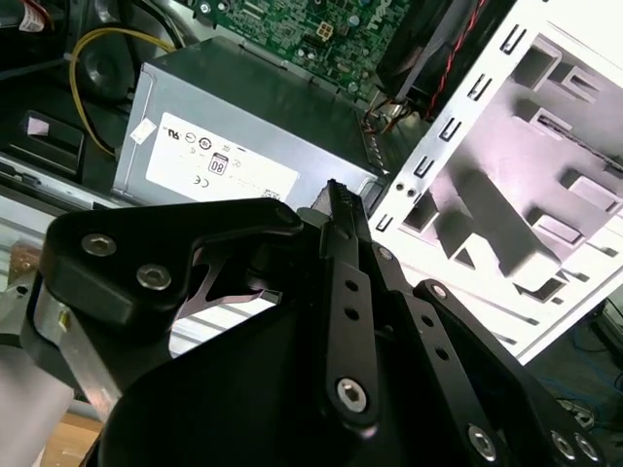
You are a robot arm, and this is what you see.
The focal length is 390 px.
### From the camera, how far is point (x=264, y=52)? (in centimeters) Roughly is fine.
The depth is 32 centimeters.

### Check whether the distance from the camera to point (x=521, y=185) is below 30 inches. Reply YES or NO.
YES

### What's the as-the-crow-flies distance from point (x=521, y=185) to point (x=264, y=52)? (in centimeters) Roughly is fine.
I'd say 27 centimeters.

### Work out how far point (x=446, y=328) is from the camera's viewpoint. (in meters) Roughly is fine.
The depth is 0.11 meters.

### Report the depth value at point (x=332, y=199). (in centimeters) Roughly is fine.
Point (x=332, y=199) sits about 14 centimeters away.

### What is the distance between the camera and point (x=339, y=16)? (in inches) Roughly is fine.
Estimated at 12 inches.

